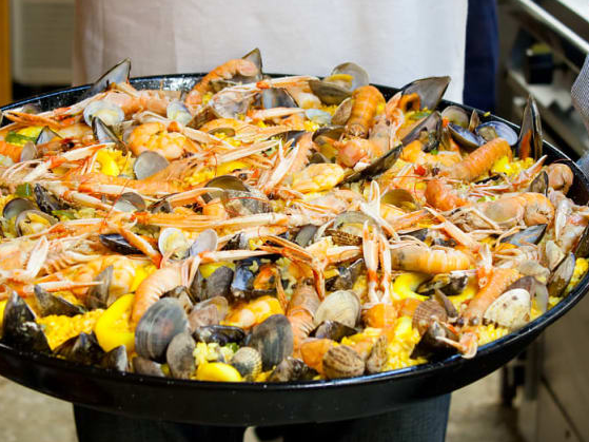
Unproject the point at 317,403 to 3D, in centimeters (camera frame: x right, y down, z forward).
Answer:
(2, 14, 75)

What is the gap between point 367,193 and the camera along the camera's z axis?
1.03 m

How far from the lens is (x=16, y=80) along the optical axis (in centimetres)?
400

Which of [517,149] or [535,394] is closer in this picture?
[517,149]

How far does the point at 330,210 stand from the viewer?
991mm

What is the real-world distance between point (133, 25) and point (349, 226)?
0.73 metres

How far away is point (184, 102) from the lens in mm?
1294

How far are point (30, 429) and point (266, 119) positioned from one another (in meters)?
1.44

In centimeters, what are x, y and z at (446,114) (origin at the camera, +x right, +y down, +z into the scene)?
(19, -14, 124)

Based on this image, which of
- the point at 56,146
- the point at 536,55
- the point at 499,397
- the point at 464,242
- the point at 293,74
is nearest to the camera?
the point at 464,242

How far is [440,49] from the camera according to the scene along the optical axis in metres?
1.57

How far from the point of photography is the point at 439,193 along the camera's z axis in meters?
1.03

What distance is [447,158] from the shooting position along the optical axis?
45.3 inches

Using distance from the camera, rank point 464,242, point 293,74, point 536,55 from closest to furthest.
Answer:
point 464,242
point 293,74
point 536,55

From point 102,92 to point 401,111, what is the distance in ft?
1.28

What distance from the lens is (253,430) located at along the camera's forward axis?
239cm

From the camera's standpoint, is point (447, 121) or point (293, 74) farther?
point (293, 74)

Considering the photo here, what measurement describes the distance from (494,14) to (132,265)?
1.92 m

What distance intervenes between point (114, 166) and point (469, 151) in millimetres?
426

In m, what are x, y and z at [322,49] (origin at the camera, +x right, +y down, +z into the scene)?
(0.04, -0.27, 1.52)

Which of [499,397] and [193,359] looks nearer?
[193,359]

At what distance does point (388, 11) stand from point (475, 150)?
0.43m

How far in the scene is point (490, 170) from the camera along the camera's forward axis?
1.14 m
